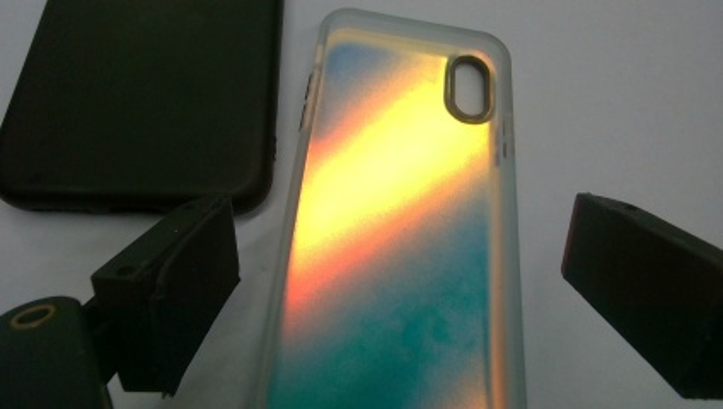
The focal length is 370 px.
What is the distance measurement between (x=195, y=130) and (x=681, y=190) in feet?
0.602

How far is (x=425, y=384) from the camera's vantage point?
10.6 centimetres

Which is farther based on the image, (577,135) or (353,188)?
(577,135)

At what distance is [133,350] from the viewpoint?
0.201 feet

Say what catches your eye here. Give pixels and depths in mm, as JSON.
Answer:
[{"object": "iridescent orange-and-teal phone case", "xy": [401, 256], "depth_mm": 120}, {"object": "black phone case", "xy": [145, 94], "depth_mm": 117}]

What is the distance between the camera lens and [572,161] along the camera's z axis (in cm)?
14.4

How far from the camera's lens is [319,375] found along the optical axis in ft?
0.340

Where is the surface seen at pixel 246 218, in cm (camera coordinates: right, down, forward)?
(-3.6, 0.5, 11.7)

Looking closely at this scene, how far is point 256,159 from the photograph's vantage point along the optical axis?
11.6 cm

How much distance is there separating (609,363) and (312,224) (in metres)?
0.106

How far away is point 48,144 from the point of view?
0.108 meters

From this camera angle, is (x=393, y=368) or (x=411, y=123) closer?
(x=393, y=368)

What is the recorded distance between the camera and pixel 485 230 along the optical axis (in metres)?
0.128

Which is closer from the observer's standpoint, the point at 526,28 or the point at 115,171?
the point at 115,171

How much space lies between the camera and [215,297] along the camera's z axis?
0.080 m

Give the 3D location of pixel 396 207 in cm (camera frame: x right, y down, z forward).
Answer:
(1.2, 0.1, 12.5)

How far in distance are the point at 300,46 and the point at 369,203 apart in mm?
69

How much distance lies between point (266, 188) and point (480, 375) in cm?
8.6
